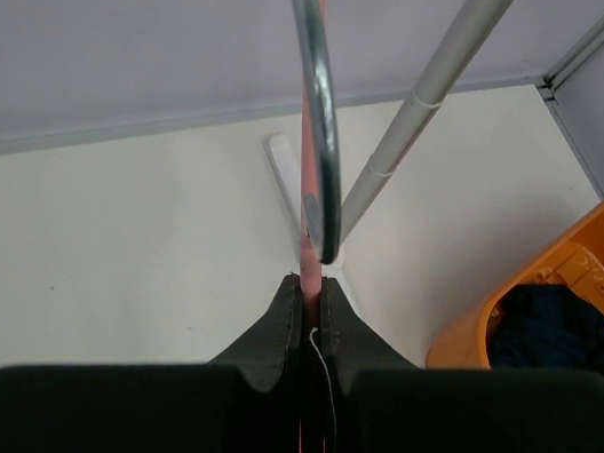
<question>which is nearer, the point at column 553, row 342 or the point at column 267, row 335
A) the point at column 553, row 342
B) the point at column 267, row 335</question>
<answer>B)</answer>
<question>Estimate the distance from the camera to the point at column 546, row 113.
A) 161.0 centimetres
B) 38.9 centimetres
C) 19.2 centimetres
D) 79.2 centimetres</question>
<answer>D)</answer>
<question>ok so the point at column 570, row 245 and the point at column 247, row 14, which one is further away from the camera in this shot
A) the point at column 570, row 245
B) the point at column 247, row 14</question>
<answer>A)</answer>
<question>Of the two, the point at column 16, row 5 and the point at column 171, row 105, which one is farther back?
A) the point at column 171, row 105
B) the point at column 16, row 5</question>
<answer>A)</answer>
